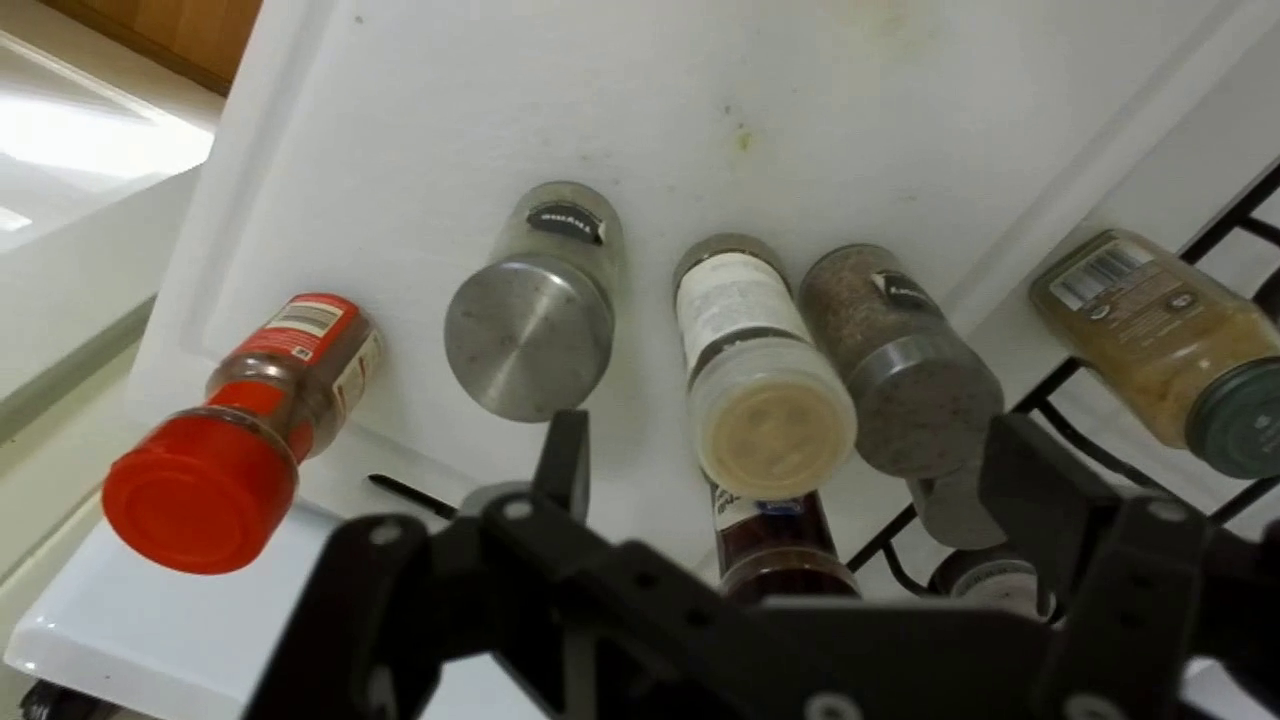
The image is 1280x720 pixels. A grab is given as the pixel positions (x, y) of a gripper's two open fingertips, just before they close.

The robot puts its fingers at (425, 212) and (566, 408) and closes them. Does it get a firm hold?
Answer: Yes

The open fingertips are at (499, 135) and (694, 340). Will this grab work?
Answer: No

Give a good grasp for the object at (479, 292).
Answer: [[422, 267], [646, 336]]

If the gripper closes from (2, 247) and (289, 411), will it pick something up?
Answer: No

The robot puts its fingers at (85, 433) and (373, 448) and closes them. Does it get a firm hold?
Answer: Yes

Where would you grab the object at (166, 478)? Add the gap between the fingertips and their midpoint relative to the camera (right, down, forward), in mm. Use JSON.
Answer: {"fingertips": [[126, 393], [329, 511]], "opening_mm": 68, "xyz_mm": [-128, 29, 228]}

